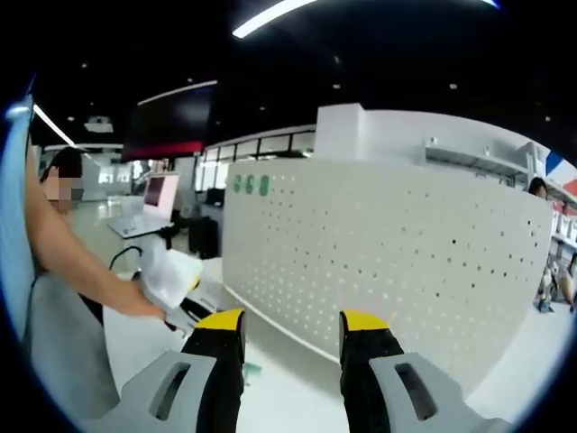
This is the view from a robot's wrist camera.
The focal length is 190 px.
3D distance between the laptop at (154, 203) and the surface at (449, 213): 110cm
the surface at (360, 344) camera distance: 7cm
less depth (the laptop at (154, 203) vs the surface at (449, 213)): The surface at (449, 213)
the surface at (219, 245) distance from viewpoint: 264cm
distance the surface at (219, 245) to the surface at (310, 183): 259cm
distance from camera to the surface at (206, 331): 8cm
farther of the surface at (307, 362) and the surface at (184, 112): The surface at (184, 112)
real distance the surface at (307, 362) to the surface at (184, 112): 95cm
